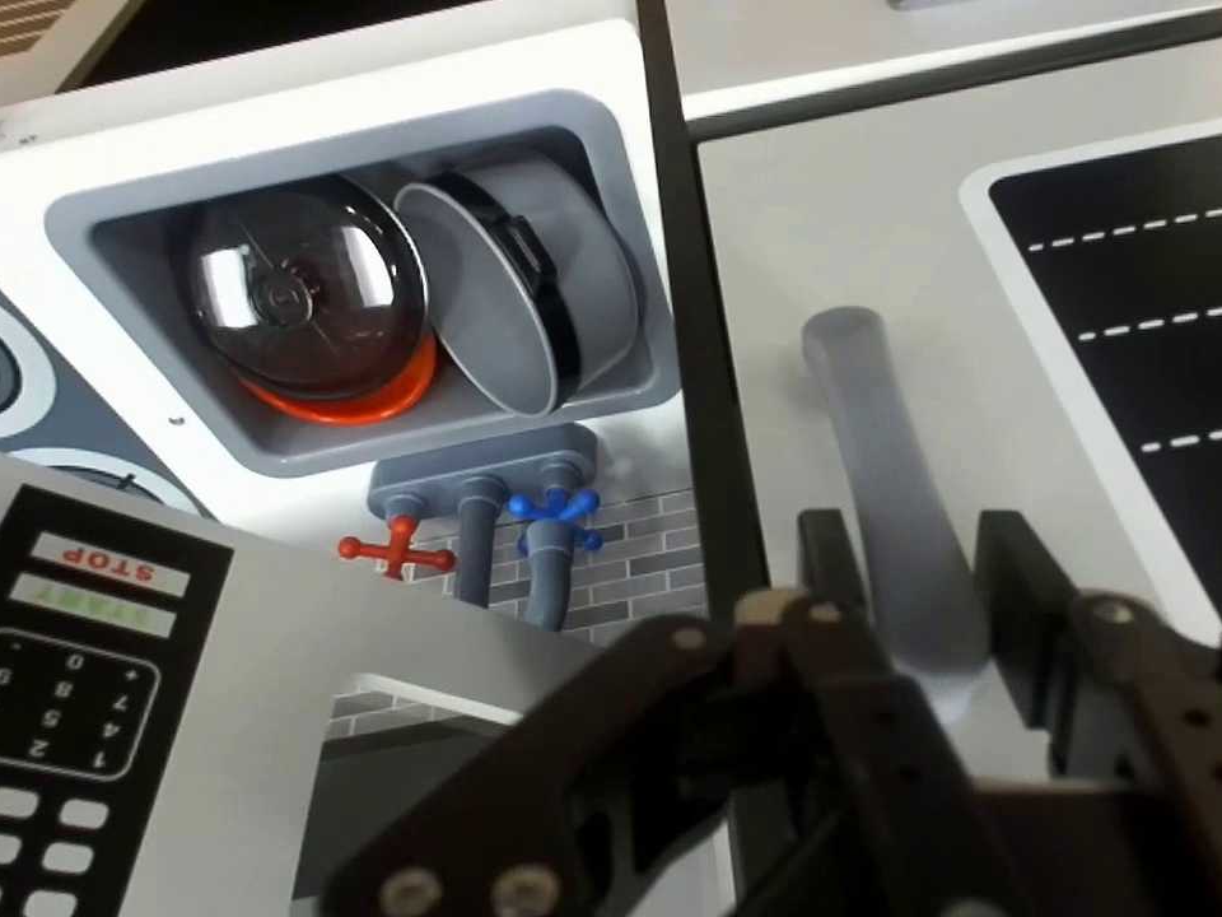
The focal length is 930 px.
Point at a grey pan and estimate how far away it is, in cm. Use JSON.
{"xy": [518, 341], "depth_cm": 45.7}
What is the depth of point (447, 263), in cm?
46.1
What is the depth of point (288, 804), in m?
0.218
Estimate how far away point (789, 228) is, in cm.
27.8
